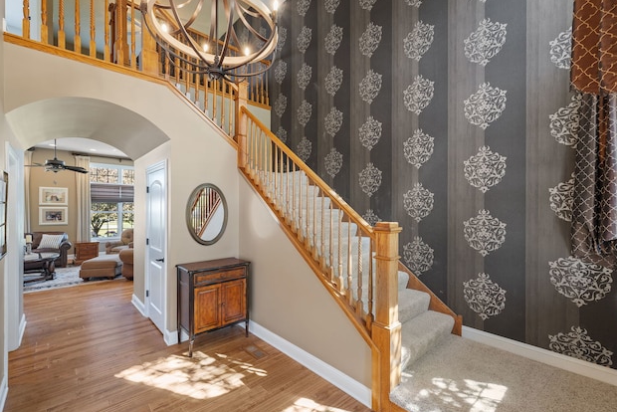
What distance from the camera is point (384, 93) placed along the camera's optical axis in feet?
11.3

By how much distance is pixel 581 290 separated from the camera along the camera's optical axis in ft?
7.53

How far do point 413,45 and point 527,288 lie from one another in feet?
8.89

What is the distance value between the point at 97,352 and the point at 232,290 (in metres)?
1.48

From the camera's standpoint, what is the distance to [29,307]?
13.9ft

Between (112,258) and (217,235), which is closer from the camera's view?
(217,235)

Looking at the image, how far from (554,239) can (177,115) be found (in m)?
3.88

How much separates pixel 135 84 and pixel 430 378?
388 centimetres

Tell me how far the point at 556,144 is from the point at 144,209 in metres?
4.76

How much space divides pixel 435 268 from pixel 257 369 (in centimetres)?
206

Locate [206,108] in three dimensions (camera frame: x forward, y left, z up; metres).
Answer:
(3.48, 1.25, 1.19)

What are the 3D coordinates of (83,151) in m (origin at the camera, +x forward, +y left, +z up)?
(8.34, 6.65, 1.60)

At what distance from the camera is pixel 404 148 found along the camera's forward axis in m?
3.25

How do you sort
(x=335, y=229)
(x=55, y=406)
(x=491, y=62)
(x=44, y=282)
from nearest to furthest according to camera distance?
(x=55, y=406) < (x=491, y=62) < (x=335, y=229) < (x=44, y=282)

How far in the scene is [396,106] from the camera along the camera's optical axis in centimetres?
332

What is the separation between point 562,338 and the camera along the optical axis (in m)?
2.38

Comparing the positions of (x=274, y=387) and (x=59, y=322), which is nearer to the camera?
(x=274, y=387)

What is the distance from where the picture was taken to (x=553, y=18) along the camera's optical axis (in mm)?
2377

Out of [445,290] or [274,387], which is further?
[445,290]

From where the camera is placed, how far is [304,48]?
4.51 metres

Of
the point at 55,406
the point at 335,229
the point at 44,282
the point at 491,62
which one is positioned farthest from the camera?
the point at 44,282

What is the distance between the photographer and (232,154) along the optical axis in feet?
12.1

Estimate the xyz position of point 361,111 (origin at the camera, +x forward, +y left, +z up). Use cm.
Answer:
(368, -69, 122)
